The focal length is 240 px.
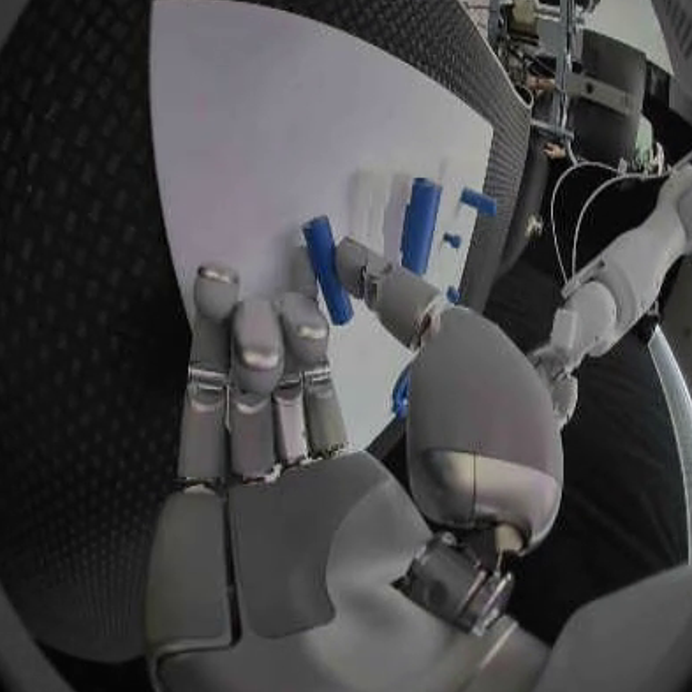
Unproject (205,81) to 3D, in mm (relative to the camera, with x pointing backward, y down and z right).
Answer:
(-61, -85, -59)

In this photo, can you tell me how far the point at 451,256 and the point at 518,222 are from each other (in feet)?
3.832

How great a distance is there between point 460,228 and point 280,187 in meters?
0.265

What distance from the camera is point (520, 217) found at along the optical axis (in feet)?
3.279

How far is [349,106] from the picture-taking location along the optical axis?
0.360 feet

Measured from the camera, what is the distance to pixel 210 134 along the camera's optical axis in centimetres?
7.4

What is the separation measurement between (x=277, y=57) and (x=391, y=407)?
37.0 centimetres

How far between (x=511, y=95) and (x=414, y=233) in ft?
1.254

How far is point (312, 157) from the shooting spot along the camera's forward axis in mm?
112

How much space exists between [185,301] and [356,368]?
171 millimetres

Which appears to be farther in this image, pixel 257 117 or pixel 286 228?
pixel 286 228

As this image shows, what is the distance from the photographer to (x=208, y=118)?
70 mm

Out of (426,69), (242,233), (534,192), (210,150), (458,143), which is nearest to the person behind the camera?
(210,150)

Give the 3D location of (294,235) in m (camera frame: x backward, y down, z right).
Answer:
(-0.127, -0.051, -0.030)

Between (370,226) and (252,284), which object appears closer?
(252,284)

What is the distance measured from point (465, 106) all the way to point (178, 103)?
26.9 cm

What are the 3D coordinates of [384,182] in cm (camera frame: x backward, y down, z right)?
(-15.5, -9.6, 2.9)

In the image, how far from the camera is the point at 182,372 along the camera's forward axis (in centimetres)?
11.6

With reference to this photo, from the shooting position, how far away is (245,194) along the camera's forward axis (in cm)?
9.8

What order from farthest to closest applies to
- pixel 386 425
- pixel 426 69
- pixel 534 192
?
pixel 534 192 → pixel 386 425 → pixel 426 69

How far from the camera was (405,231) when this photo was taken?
0.168 meters

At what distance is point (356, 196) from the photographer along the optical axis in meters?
0.144

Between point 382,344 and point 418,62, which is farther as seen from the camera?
point 382,344
